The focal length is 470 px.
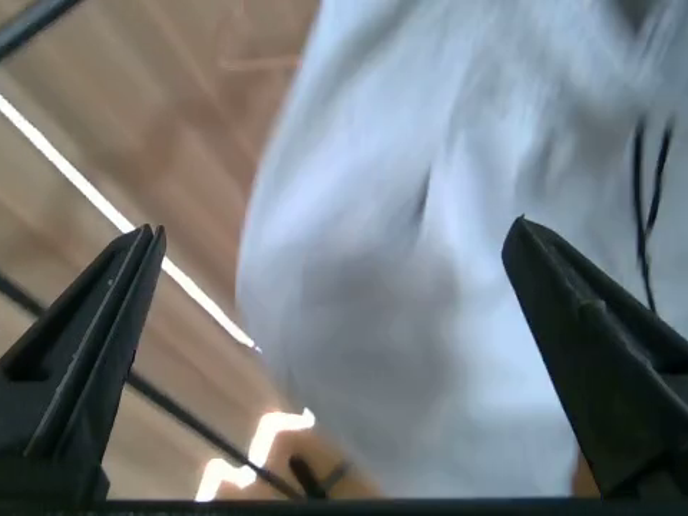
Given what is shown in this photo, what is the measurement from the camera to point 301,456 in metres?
1.213

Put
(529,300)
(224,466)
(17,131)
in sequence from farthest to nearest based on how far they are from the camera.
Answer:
(224,466), (17,131), (529,300)

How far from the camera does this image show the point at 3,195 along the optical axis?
68.1 cm

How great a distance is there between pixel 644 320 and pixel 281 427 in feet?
4.169

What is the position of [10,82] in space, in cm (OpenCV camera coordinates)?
(-45.8, -24.2, 59.7)

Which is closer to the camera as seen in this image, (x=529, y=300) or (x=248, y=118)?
(x=529, y=300)

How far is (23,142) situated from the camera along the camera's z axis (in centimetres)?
64.0

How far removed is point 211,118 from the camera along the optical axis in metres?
0.805

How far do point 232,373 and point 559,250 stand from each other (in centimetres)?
105.4

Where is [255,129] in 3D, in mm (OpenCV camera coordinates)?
(-167, -241, 866)

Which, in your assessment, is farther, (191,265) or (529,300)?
(191,265)

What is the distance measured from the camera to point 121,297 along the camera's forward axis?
122 mm

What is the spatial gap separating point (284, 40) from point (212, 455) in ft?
3.316

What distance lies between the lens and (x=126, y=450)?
103.5 cm

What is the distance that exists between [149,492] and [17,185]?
32.45 inches

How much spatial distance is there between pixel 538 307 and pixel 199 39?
770 mm

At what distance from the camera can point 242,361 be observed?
107.6 cm

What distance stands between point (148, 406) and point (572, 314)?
3.428ft

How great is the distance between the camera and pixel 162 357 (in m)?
0.995

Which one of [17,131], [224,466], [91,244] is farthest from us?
[224,466]

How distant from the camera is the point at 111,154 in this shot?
2.356 feet

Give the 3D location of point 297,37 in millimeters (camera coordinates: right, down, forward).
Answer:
(-86, -397, 836)

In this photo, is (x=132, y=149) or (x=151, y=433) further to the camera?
(x=151, y=433)
